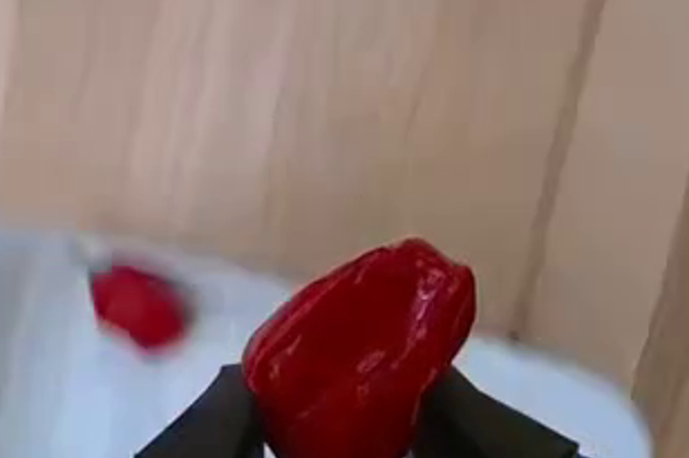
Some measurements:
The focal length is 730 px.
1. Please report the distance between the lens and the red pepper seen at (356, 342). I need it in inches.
Maybe 3.7 inches.
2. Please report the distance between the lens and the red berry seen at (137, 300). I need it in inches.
Maybe 9.4 inches.
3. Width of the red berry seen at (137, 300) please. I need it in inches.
About 0.9 inches, judging by the image.
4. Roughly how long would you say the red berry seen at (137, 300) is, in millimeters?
Roughly 35 millimeters.
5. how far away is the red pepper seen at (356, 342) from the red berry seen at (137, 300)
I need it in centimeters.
Straight line: 15.2 centimeters.
